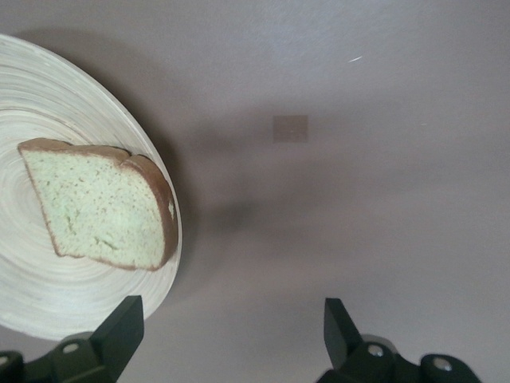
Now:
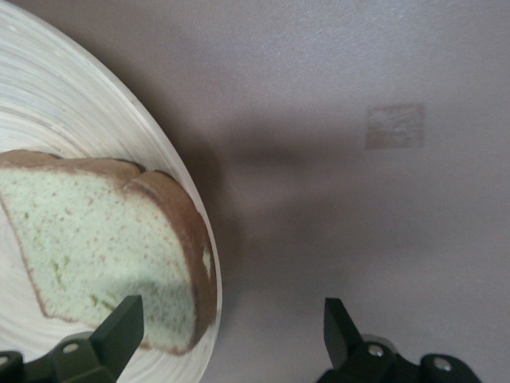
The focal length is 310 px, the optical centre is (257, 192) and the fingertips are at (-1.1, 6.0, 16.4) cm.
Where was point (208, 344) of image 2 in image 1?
[174, 266]
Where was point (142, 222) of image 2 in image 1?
[131, 185]
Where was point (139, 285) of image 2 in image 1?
[129, 226]
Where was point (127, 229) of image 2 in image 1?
[122, 190]
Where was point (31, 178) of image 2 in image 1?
[55, 158]
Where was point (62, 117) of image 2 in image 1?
[74, 118]
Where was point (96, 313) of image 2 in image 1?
[97, 248]
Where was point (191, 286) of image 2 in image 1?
[162, 224]
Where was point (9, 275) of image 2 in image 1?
[26, 229]
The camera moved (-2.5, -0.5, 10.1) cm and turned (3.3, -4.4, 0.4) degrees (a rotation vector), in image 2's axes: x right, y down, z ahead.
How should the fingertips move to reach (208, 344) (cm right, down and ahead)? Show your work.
Same point in image 1: (174, 266)
Lens distortion: small
Corrected for the turn = (174, 266) rotated by (-3.3, 4.4, -0.4) degrees = (199, 284)
Disparity in y = 284 - 344 = -60 px
Pixels from centre = 284 - 192 = 92 px
Depth = (focal length · move down - pixels from centre · move ahead) / disparity = (310 · (-0.5) - 92 · 10.1) / (-60) = (-155 - 929.2) / (-60) = -1084.2 / (-60) = 18.1 cm
Right of the camera = (x - centre x) · depth / focal length = (208 - 257) · 18.1 / 310 = -2.9 cm
Down from the camera = (y - centre y) · depth / focal length = (344 - 192) · 18.1 / 310 = 8.9 cm
From the fingertips = (right, down, depth) - fingertips = (-2.9, 8.9, 18.1) - (-1.1, 6.0, 16.4) = (-1.8, 2.9, 1.7) cm
Between the fingers? no
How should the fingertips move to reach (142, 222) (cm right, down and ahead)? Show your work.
Same point in image 1: (131, 185)
Lens distortion: small
Corrected for the turn = (131, 185) rotated by (-3.3, 4.4, -0.4) degrees = (158, 204)
Disparity in y = 204 - 222 = -18 px
Pixels from centre = 204 - 192 = 12 px
Depth = (focal length · move down - pixels from centre · move ahead) / disparity = (310 · (-0.5) - 12 · 10.1) / (-18) = (-155 - 121.2) / (-18) = -276.2 / (-18) = 15.3 cm
Right of the camera = (x - centre x) · depth / focal length = (142 - 257) · 15.3 / 310 = -5.7 cm
Down from the camera = (y - centre y) · depth / focal length = (222 - 192) · 15.3 / 310 = 1.5 cm
From the fingertips = (right, down, depth) - fingertips = (-5.7, 1.5, 15.3) - (-1.1, 6.0, 16.4) = (-4.6, -4.5, -1.1) cm
Between the fingers? no
